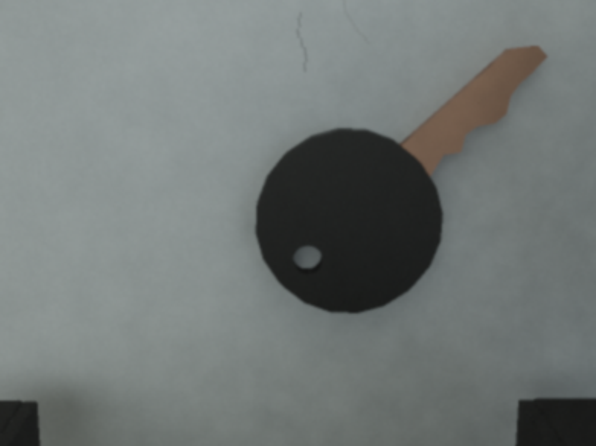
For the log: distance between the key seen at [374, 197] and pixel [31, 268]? about 1.9 in
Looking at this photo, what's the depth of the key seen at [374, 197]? about 4.5 in
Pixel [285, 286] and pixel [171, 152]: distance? about 1.0 in
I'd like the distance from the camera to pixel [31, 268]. about 4.7 in
